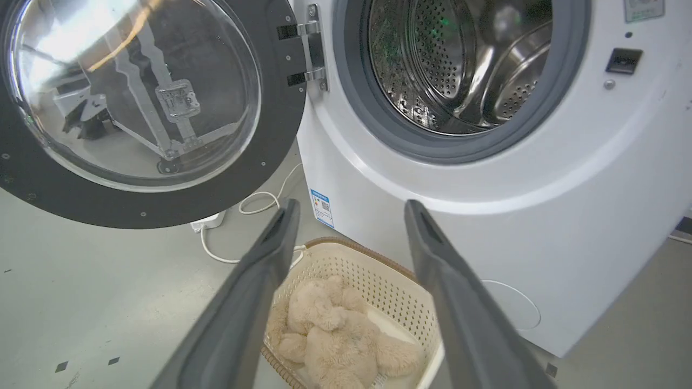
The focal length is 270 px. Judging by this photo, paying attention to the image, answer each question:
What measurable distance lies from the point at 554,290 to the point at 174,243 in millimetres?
938

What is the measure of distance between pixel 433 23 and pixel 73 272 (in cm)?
121.5

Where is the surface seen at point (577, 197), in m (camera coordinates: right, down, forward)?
(0.264, 0.007, 0.296)

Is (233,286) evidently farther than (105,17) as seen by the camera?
No

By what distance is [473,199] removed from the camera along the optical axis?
1.332ft

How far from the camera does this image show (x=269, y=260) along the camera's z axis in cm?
8.3

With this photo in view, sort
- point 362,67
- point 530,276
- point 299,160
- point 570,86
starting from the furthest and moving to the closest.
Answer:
point 299,160 → point 362,67 → point 530,276 → point 570,86

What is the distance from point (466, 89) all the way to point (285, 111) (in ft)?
1.582

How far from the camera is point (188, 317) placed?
599 millimetres

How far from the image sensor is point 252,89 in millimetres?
415

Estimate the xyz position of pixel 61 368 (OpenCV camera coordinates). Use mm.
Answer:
(-607, 379, 521)

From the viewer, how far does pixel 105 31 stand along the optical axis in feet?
0.984

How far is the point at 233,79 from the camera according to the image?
1.302ft

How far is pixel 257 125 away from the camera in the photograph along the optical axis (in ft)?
1.494

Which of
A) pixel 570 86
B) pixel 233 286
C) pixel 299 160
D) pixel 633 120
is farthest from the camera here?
pixel 299 160

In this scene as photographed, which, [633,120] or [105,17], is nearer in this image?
[633,120]

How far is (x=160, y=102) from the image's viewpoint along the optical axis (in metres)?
0.365

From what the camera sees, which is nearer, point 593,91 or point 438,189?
point 593,91

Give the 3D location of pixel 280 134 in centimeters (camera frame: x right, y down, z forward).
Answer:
(-12.2, -10.7, 50.0)

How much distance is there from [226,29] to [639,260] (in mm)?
586

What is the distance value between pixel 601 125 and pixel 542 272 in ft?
0.708

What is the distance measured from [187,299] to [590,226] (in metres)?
0.784

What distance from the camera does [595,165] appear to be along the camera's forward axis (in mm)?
274
